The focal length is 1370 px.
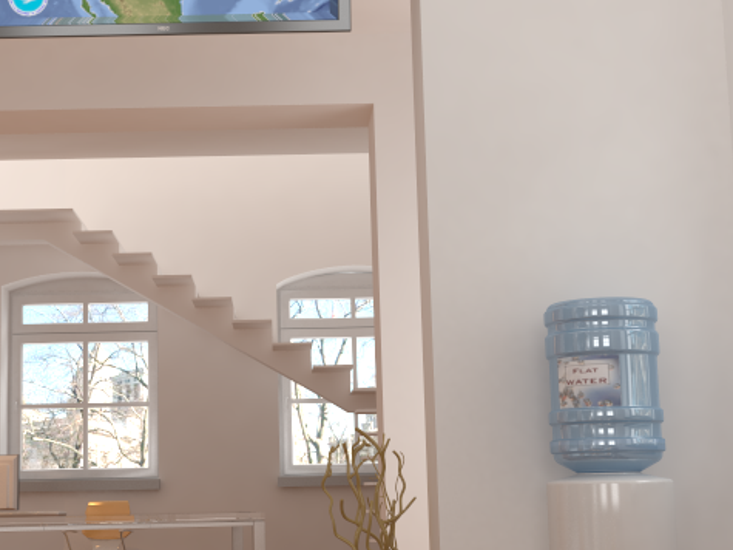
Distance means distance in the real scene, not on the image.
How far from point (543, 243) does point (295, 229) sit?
21.6 feet

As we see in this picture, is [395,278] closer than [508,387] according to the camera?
No

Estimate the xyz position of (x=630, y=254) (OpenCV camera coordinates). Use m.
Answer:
(0.95, -0.07, 5.02)

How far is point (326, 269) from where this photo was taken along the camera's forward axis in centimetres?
1152

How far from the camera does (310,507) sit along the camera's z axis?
437 inches

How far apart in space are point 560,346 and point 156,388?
7.37m

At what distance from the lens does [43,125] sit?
7790mm

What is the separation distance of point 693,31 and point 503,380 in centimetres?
149

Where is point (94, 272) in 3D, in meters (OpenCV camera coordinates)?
(-2.28, -0.02, 11.34)

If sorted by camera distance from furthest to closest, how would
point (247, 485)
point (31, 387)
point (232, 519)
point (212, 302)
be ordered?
point (31, 387) → point (247, 485) → point (212, 302) → point (232, 519)

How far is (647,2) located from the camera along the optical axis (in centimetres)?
518

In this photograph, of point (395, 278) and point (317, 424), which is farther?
point (317, 424)

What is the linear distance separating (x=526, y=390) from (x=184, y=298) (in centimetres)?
607

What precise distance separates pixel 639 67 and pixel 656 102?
0.15 m

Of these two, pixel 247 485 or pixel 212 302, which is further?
pixel 247 485

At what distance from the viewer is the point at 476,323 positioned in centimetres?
494

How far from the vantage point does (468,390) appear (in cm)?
490

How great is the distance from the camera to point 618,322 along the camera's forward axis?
14.9 feet

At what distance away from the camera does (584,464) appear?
452 centimetres

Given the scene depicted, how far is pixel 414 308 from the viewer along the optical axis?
7.42 m

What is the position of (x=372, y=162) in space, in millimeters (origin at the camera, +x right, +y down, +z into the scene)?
(32, -632, 7755)

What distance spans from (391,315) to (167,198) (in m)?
4.50

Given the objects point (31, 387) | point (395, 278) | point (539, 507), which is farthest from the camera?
point (31, 387)
